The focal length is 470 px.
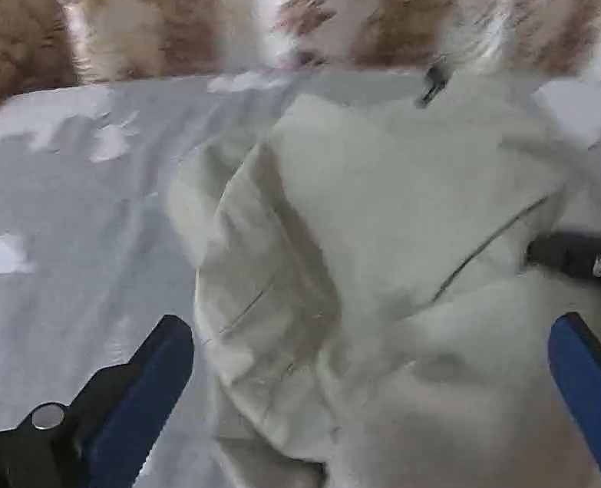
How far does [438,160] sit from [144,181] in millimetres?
241

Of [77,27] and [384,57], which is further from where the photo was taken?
[384,57]

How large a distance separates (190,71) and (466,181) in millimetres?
428

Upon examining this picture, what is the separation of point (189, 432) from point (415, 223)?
0.553 ft

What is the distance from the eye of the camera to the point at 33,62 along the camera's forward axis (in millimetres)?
490

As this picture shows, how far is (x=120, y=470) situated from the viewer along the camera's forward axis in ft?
0.26

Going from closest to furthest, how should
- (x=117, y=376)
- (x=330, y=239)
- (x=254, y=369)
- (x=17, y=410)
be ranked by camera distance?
(x=117, y=376)
(x=254, y=369)
(x=330, y=239)
(x=17, y=410)

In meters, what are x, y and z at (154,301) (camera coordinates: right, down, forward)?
(-0.095, 0.038, 0.297)

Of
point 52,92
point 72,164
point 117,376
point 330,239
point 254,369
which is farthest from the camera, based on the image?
point 52,92

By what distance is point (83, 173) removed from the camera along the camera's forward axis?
0.36 m

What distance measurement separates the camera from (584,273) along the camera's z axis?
15.2cm

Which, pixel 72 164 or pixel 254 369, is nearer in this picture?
pixel 254 369

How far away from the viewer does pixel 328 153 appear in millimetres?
217

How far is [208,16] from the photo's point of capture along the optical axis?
48.3 centimetres

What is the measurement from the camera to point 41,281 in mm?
305

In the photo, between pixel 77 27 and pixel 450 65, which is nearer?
pixel 77 27

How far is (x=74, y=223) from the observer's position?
335 millimetres

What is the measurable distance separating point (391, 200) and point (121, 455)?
0.16 metres

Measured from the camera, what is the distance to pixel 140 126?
15.54 inches

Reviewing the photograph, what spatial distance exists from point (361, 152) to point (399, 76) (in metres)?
0.26

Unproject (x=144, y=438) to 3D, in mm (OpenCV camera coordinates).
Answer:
(-34, 41, 91)

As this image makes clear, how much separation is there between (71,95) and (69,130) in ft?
0.19

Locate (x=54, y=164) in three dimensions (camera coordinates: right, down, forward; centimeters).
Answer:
(-21.8, -6.3, 37.2)
